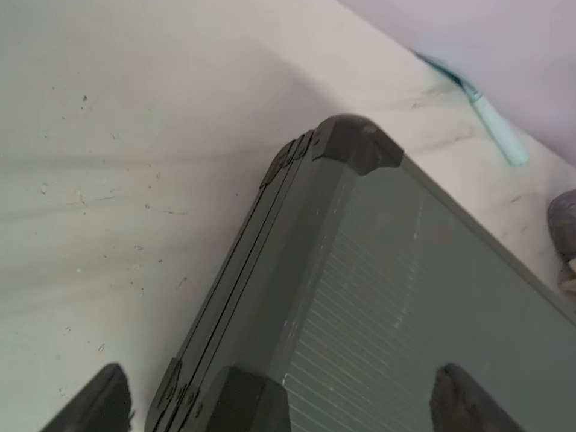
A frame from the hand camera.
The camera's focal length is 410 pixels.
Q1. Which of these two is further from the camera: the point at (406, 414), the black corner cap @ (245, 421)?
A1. point at (406, 414)

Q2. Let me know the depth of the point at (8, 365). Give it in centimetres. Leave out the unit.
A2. 22.5

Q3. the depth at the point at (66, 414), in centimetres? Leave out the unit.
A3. 8.4

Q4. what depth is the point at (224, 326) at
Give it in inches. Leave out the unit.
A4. 8.8

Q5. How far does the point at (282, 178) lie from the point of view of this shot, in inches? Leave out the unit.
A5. 11.1

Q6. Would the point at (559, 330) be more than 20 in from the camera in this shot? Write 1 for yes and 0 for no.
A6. 0

